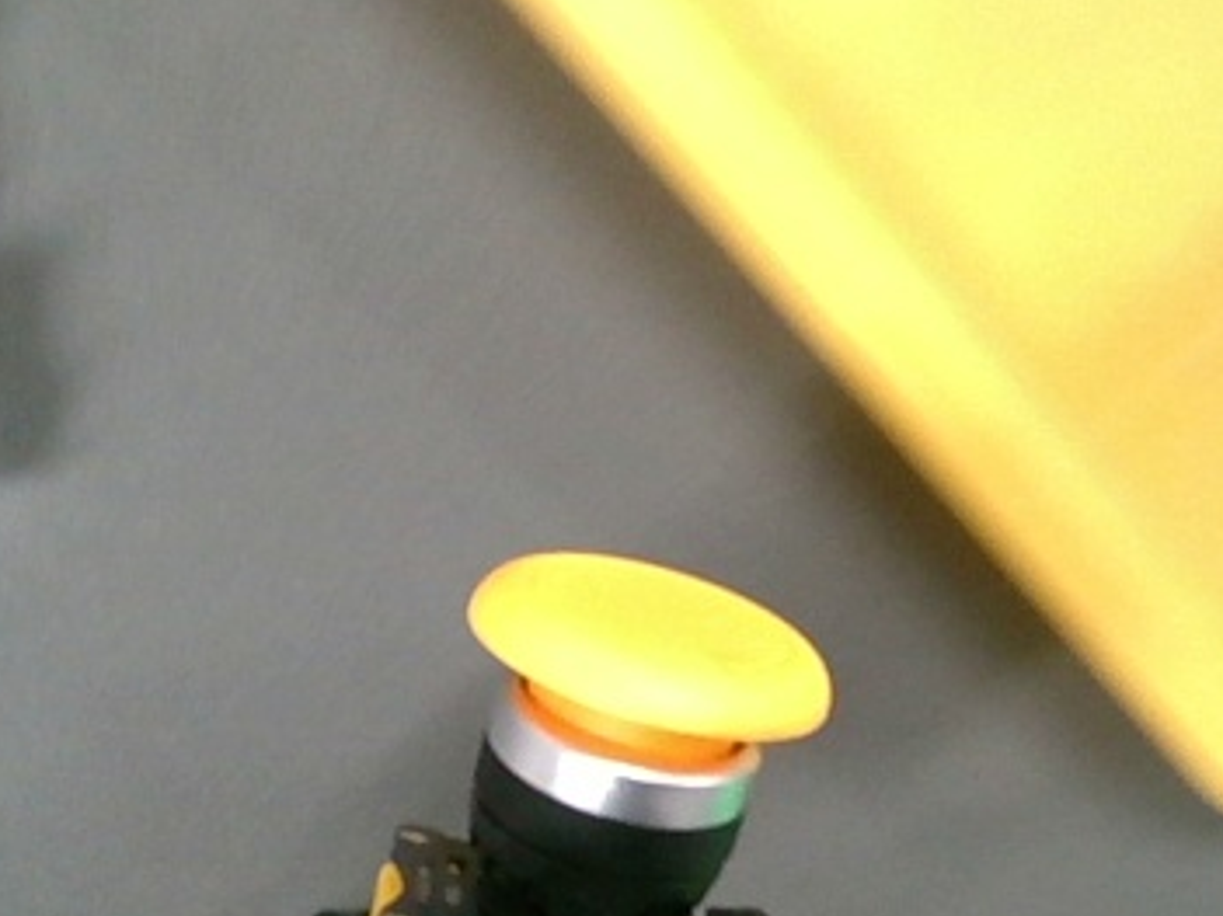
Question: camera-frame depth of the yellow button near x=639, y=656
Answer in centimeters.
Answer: 13.1

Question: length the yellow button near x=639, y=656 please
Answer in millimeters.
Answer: 39

